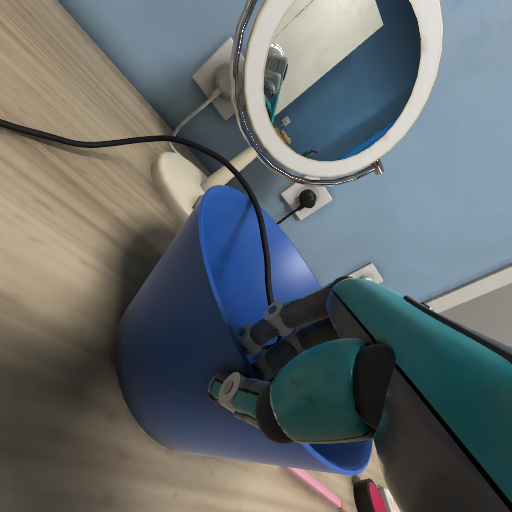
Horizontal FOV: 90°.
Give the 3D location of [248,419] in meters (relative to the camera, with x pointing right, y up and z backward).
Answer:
(-0.002, -0.049, -0.077)

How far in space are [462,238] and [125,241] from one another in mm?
764

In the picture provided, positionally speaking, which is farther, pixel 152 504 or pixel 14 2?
pixel 14 2

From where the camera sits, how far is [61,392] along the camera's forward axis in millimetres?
137

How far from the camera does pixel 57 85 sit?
26.9cm

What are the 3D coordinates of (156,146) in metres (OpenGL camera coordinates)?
(-0.149, 0.164, -0.385)

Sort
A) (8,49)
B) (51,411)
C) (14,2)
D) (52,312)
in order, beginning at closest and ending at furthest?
(51,411)
(52,312)
(8,49)
(14,2)

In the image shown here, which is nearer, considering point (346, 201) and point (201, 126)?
point (201, 126)

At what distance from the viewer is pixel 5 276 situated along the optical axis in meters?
0.14

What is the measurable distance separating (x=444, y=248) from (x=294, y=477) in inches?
25.79

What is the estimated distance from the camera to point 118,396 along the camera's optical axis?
0.16 meters

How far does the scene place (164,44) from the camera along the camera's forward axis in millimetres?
403

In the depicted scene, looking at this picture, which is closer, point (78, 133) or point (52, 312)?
point (52, 312)

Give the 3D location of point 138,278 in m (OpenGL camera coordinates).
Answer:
(-0.102, -0.020, -0.223)

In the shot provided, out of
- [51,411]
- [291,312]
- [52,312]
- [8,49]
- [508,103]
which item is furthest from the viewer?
[508,103]

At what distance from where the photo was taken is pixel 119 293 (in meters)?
0.20

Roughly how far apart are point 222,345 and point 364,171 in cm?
35.4

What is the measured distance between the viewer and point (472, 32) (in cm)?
40.8

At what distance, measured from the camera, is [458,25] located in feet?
1.32

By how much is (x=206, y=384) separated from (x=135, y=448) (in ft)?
0.29

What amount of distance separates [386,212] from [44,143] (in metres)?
0.61

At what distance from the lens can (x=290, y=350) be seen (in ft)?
0.35

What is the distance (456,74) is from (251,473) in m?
0.65
